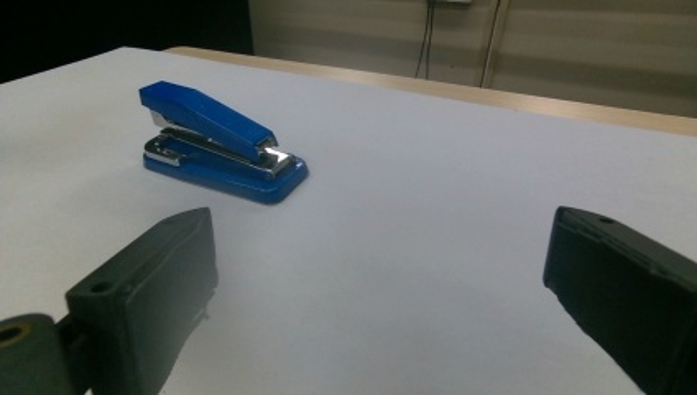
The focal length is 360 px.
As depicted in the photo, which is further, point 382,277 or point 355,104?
point 355,104

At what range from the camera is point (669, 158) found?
0.895 ft

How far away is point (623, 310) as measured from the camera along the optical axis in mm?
70

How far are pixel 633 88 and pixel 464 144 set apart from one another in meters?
1.332

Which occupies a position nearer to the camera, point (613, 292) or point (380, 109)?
point (613, 292)

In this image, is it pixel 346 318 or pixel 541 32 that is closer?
pixel 346 318

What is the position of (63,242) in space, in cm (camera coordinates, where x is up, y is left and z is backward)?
(-2.8, 17.6, -21.9)

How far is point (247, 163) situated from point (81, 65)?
434 millimetres

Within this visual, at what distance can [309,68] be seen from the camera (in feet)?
1.749

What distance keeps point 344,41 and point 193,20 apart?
63.6 centimetres

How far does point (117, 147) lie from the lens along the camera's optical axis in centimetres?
31.2

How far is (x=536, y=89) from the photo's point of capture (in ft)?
4.443

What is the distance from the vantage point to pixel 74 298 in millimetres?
57

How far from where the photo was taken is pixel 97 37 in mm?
857

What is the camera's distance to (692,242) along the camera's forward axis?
0.673 feet

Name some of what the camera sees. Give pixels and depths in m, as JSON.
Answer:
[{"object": "stapler", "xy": [221, 142], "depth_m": 0.250}]

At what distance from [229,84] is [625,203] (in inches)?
15.80

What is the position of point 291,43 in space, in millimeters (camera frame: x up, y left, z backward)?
(687, 252, -1599)
